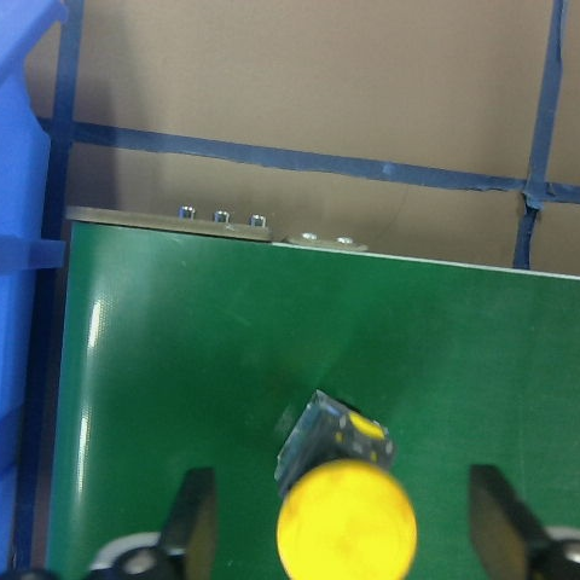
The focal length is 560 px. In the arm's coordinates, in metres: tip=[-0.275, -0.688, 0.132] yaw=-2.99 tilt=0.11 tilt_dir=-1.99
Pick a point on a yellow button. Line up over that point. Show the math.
Yellow button: pixel (347, 520)
Spot straight below the gripper: (334, 478)
Error right in the image ≈ 0.003 m
Error up in the image ≈ -0.012 m
Image right, in the arm's axes = (cos(yaw), sin(yaw)) = (cos(-2.99), sin(-2.99)) = (-0.989, -0.151)
Image up, in the arm's axes = (-sin(yaw), cos(yaw)) = (0.151, -0.989)
Move = error right × image right + error up × image up = 0.003 × (-0.989, -0.151) + (-0.012) × (0.151, -0.989) = (-0.005, 0.011) m
Goal = tip + move = (-0.275, -0.688) + (-0.005, 0.011) = (-0.280, -0.677) m
Distance to move = √((-0.005)² + 0.011²) = 0.012 m
Lined up to begin with (within 0.02 m)? 0.012 < 0.02, so yes
